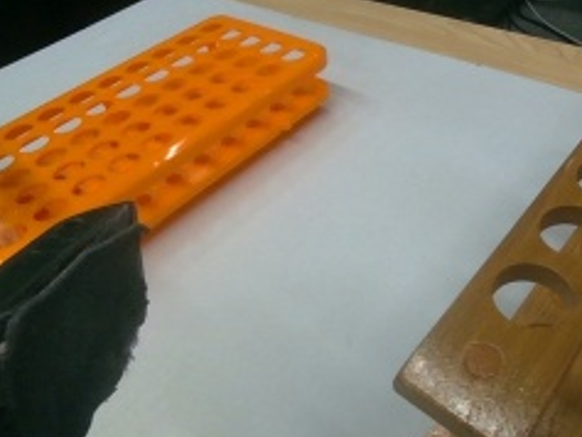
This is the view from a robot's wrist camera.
**Question:** Give the depth of point <455, 268> relative to the camera. I need it in inches. Reply in plain English.
**Answer:** That's 10.5 inches.

**Question:** I want to know how far point <465, 187> is from the camera. I need it in inches. Reply in plain English.
**Answer:** The camera is 12.0 inches from point <465, 187>.

**Question:** Work out how far point <411, 38> is from the camera's viewpoint. I need it in inches. Reply in plain English.
**Answer:** About 19.2 inches from the camera.

